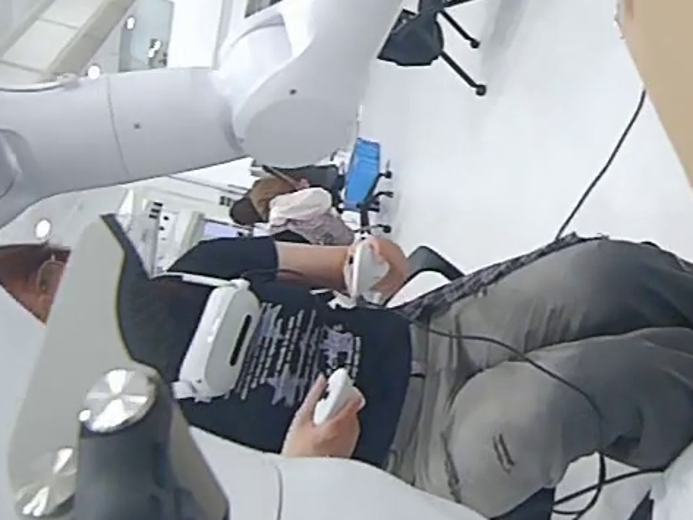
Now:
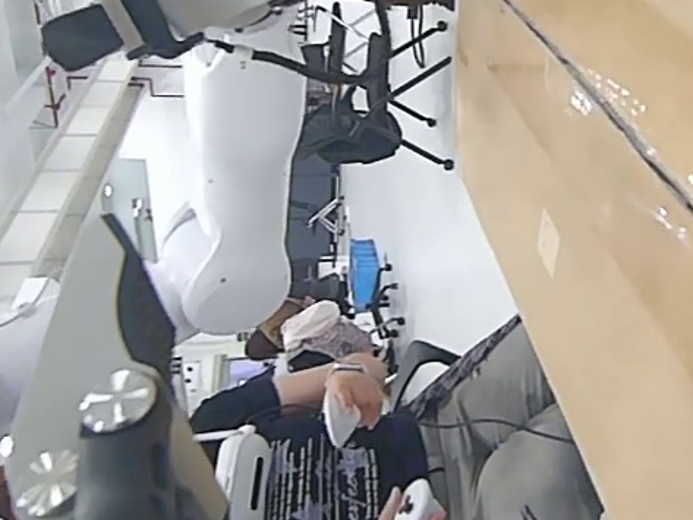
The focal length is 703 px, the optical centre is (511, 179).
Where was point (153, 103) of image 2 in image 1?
out of view
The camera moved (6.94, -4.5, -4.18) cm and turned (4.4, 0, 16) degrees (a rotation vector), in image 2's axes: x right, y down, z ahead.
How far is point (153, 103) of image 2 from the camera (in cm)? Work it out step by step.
Match in image 1: out of view, so can't triangulate
Depth by eye ≈ 603.6 cm
